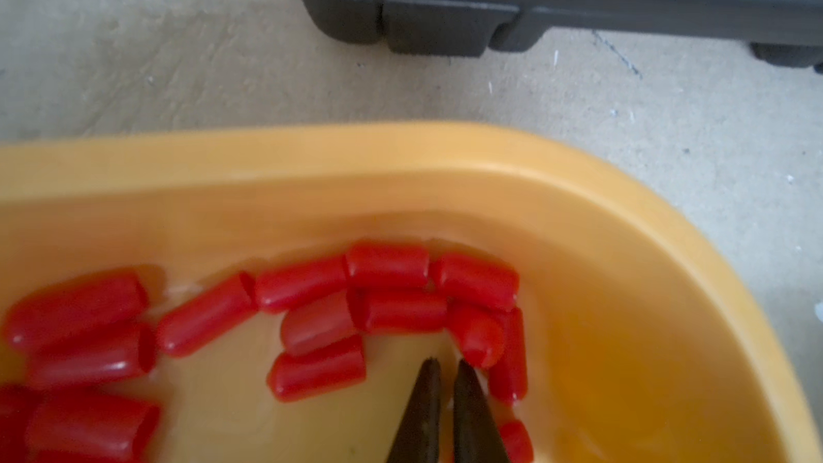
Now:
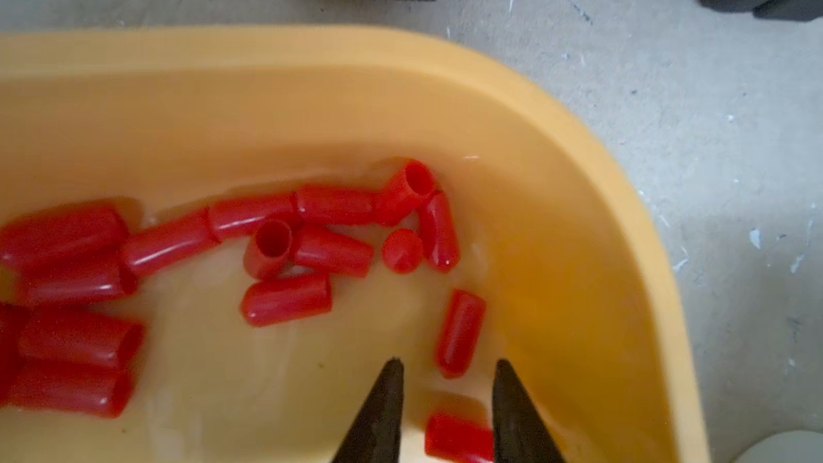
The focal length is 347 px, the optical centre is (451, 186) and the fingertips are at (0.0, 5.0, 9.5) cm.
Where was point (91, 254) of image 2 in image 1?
[107, 329]
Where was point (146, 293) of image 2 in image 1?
[165, 366]
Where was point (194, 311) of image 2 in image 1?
[217, 385]
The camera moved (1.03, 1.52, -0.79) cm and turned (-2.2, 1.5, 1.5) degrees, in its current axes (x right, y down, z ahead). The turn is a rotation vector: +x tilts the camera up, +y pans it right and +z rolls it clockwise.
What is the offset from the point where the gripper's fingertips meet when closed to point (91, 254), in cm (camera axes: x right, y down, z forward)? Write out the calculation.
In image 1: (107, 329)
Lens distortion: small
Corrected for the turn = (107, 329) rotated by (2.2, -1.5, -1.5) degrees = (98, 326)
Disparity in y = 326 - 254 = 72 px
Pixels from centre = 326 - 186 = 140 px
Depth = (focal length · move down - pixels from centre · move ahead) / disparity = (347 · 1.52 - 140 · (-0.79)) / 72 = (527.44 - (-110.6)) / 72 = 638.04 / 72 = 8.9 cm
Right of the camera = (x - centre x) · depth / focal length = (91 - 451) · 8.9 / 347 = -9.2 cm
Down from the camera = (y - centre y) · depth / focal length = (254 - 186) · 8.9 / 347 = 1.7 cm
From the fingertips = (right, down, depth) - fingertips = (-9.2, 1.7, 8.9) - (0.0, 5.0, 9.5) = (-9.2, -3.3, -0.6) cm
Between the fingers? no
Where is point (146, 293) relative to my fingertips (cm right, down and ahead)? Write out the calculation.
In image 1: (165, 366)
Lens distortion: small
Corrected for the turn = (165, 366) rotated by (2.2, -1.5, -1.5) degrees = (160, 361)
Disparity in y = 361 - 293 = 68 px
Pixels from centre = 361 - 186 = 175 px
Depth = (focal length · move down - pixels from centre · move ahead) / disparity = (347 · 1.52 - 175 · (-0.79)) / 68 = (527.44 - (-138.25)) / 68 = 665.69 / 68 = 9.8 cm
Right of the camera ≈ -8.6 cm
Down from the camera ≈ 2.8 cm
From the fingertips = (right, down, depth) - fingertips = (-8.6, 2.8, 9.8) - (0.0, 5.0, 9.5) = (-8.6, -2.2, 0.3) cm
Between the fingers? no
